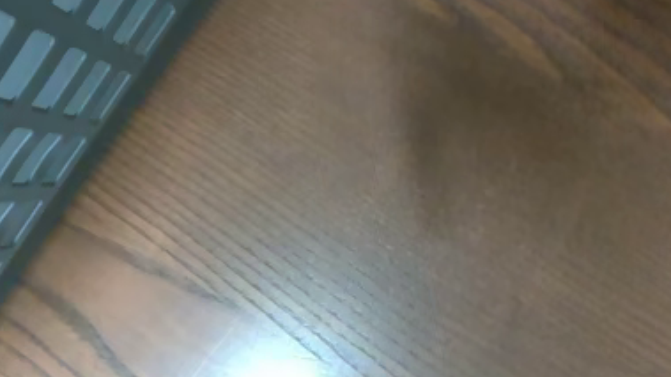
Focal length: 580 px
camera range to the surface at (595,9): 28.7 centimeters.
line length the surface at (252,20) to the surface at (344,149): 8.5 centimeters.
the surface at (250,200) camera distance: 30.1 centimeters.
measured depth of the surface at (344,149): 29.7 centimeters.
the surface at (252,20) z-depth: 30.7 centimeters.
